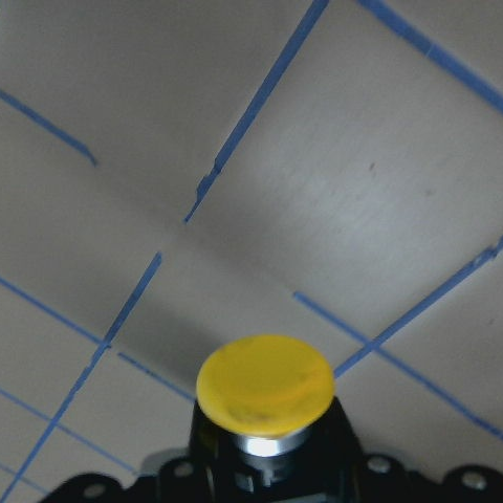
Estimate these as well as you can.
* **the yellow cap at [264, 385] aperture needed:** 0.043 meters
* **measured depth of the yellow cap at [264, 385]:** 0.149 meters
